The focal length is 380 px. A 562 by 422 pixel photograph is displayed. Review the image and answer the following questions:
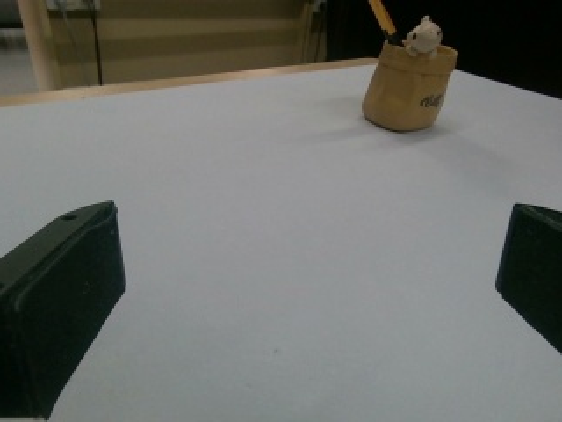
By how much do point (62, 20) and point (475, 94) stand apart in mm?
1377

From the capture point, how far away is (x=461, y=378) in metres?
0.165

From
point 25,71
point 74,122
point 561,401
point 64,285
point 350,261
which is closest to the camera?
point 64,285

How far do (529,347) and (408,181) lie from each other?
0.509ft

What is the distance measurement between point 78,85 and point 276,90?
4.167 feet

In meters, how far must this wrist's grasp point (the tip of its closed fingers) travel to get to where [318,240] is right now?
0.124

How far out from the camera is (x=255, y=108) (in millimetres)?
415

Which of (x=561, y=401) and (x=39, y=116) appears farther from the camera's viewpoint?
(x=39, y=116)

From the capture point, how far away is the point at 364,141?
369mm

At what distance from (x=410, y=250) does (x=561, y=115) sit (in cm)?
41.9

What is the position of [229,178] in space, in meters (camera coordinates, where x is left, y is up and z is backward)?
(0.039, 0.024, -0.284)

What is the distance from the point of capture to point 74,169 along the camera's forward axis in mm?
271

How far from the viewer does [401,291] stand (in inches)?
8.10

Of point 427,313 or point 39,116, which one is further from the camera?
point 39,116

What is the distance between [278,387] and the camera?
152mm

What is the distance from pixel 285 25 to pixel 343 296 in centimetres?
192.2

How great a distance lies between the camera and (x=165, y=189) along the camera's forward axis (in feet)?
0.861

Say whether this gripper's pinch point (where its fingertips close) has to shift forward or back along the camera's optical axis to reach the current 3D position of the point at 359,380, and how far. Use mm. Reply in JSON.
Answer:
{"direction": "forward", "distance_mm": 47}

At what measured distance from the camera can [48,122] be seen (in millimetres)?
332

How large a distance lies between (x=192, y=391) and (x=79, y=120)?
289 millimetres

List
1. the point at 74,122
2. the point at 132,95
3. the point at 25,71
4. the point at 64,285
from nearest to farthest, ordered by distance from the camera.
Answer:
the point at 64,285, the point at 74,122, the point at 132,95, the point at 25,71

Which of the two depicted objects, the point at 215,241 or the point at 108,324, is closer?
the point at 108,324

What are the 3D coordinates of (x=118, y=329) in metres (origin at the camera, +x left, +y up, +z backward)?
(0.072, -0.053, -0.166)

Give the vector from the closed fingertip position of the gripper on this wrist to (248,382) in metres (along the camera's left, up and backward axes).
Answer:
(0.020, -0.067, -0.041)

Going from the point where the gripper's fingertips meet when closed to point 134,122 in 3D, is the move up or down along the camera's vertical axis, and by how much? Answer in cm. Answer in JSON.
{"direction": "up", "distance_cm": 8.4}

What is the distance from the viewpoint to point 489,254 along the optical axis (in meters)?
0.241

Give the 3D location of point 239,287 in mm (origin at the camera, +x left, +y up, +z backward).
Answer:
(21, -39, -195)
